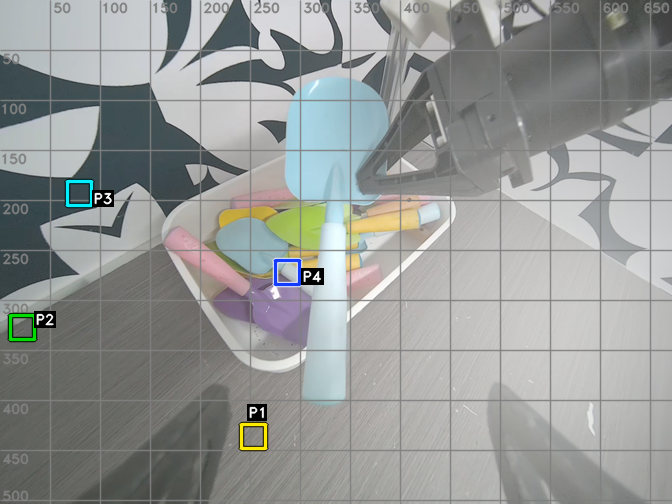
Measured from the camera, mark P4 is 366 mm away.
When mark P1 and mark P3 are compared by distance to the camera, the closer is mark P1.
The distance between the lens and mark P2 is 343 mm.
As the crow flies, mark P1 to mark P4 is 169 mm.
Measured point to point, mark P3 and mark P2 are 153 mm apart.
